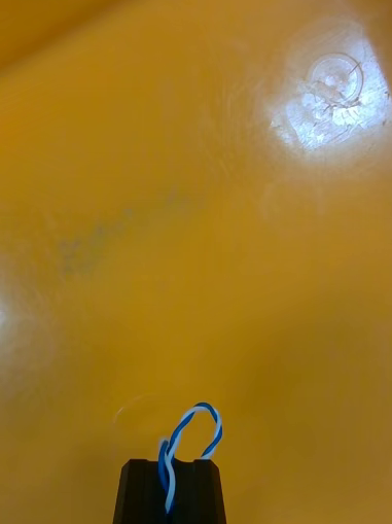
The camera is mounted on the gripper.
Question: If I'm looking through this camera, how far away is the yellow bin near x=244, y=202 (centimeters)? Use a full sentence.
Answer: Along the camera's viewing axis, the yellow bin near x=244, y=202 is 13.6 centimeters out.

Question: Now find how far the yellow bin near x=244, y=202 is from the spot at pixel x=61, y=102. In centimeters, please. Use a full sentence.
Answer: The distance separating the spot at pixel x=61, y=102 and the yellow bin near x=244, y=202 is roughly 6.9 centimeters.

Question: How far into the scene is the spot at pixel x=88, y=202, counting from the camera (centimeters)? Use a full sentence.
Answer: The distance from the camera to the spot at pixel x=88, y=202 is 13.5 centimeters.

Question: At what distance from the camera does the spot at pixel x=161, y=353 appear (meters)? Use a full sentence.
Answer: The range from the camera to the spot at pixel x=161, y=353 is 0.138 meters.

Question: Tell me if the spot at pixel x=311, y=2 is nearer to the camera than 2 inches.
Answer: no

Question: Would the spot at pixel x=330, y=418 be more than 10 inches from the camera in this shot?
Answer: no

